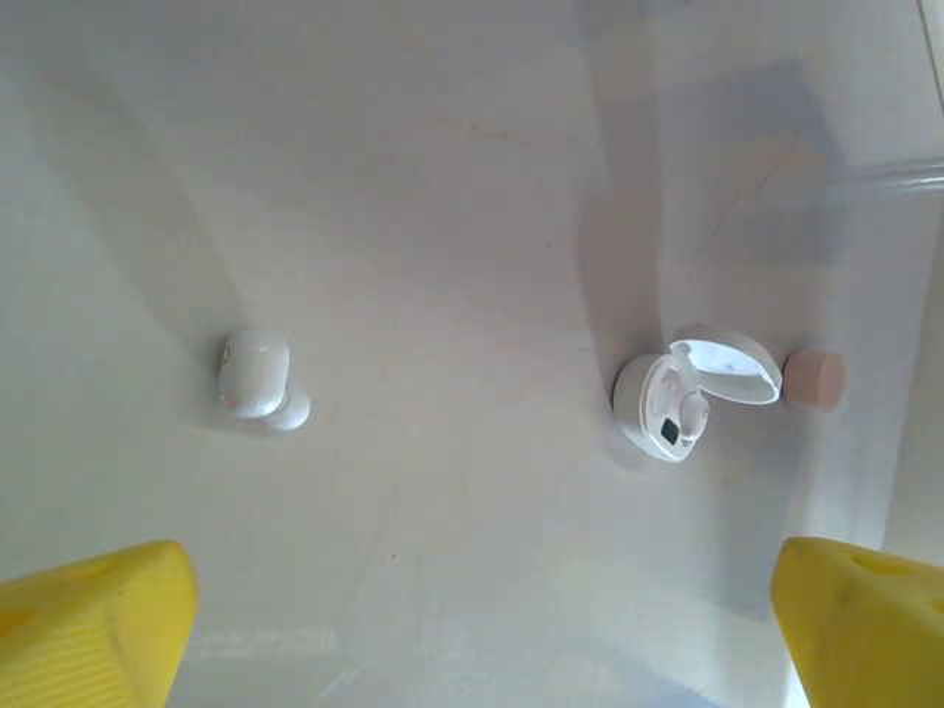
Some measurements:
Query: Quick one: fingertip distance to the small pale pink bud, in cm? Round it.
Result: The fingertips are 36 centimetres from the small pale pink bud.
